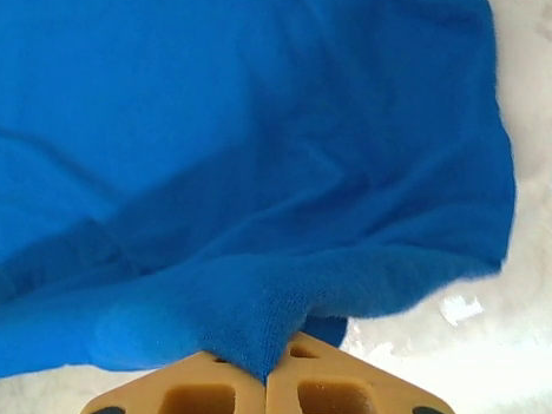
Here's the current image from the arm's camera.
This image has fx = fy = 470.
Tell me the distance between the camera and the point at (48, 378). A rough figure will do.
0.44 meters
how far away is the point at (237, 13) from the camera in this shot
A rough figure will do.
0.30 meters
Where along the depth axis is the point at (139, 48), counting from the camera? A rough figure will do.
0.34 meters
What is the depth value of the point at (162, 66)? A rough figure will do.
0.33 meters
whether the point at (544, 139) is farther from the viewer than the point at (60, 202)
no
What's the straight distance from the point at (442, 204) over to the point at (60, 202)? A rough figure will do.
0.31 meters
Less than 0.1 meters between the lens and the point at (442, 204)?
no
